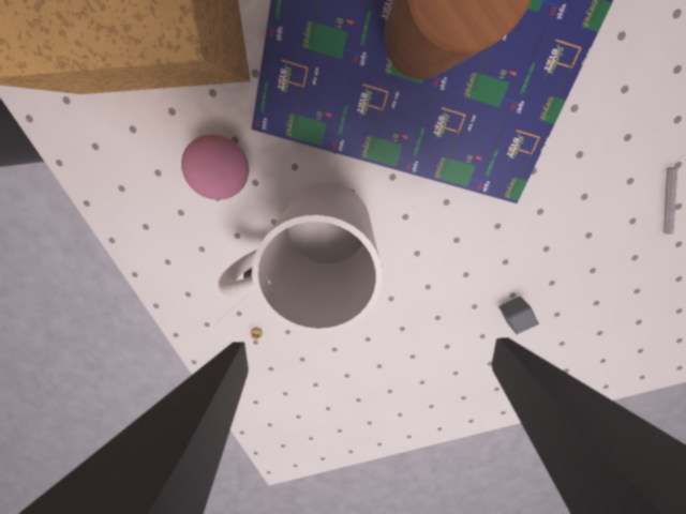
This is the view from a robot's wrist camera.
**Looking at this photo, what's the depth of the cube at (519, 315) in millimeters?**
263 millimetres.

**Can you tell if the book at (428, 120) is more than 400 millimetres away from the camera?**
No.

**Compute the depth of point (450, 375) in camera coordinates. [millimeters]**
312 millimetres.

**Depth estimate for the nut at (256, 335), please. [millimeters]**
296 millimetres.

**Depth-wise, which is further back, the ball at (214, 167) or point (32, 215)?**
Point (32, 215).

